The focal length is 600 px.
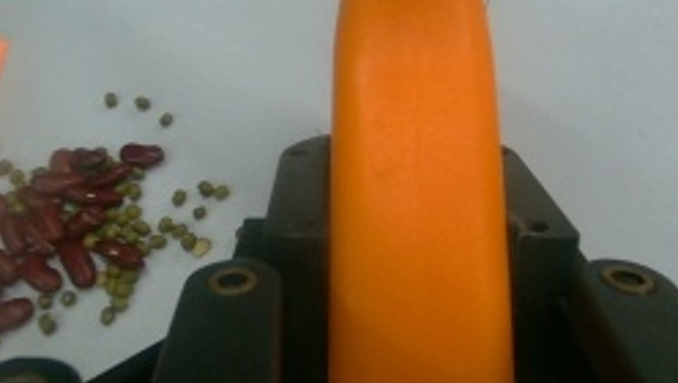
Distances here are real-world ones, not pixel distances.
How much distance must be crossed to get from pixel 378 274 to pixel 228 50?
0.15m

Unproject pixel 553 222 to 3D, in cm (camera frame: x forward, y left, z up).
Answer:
(8.1, -2.9, -0.4)

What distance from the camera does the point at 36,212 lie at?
0.598 ft

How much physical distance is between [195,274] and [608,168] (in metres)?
0.14

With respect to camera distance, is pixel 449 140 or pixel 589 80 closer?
pixel 449 140

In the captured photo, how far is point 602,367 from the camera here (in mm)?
64

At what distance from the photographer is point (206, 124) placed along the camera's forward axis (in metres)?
0.19

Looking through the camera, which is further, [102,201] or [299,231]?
[102,201]

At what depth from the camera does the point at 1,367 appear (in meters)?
0.06

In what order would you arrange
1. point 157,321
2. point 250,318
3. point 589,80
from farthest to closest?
point 589,80
point 157,321
point 250,318

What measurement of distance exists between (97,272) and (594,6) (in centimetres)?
18.6

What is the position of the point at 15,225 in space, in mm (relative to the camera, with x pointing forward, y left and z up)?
(181, 98, -10)

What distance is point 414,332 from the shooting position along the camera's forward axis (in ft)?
0.23

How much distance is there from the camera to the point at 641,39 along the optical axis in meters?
0.20

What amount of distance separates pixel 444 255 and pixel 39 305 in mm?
141

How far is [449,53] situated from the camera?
83mm

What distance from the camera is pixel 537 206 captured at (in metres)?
0.08

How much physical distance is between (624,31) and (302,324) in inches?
6.86

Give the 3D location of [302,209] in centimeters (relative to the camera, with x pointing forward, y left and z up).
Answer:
(8.5, 0.5, -0.2)

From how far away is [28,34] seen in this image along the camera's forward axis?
0.21 meters

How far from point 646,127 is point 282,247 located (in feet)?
0.49

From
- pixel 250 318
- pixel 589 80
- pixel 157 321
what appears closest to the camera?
pixel 250 318

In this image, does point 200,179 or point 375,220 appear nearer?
point 375,220
